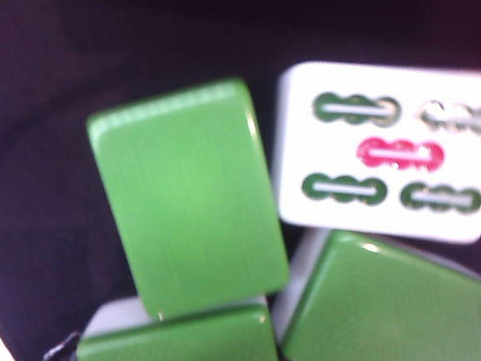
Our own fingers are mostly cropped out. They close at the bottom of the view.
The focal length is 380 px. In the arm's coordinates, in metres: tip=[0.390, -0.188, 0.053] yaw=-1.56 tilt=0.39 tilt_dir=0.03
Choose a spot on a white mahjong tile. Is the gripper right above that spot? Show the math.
White mahjong tile: pixel (377, 152)
Spot straight below the gripper: (182, 352)
Error right in the image ~ 0.040 m
Error up in the image ~ 0.051 m
Image right, in the arm's axes = (cos(yaw), sin(yaw)) = (cos(-1.56), sin(-1.56)) = (0.011, -1.000)
Image up, in the arm's axes = (-sin(yaw), cos(yaw)) = (1.000, 0.011)
Move = error right * image right + error up * image up = 0.040 * (0.011, -1.000) + 0.051 * (1.000, 0.011) = (0.051, -0.039) m
New position = tip + move = (0.390, -0.188) + (0.051, -0.039) = (0.441, -0.227) m
Length of the move = sqrt(0.051**2 + (-0.039)**2) = 0.064 m
Lined up (within 0.02 m)? 0.064 >= 0.02, so no
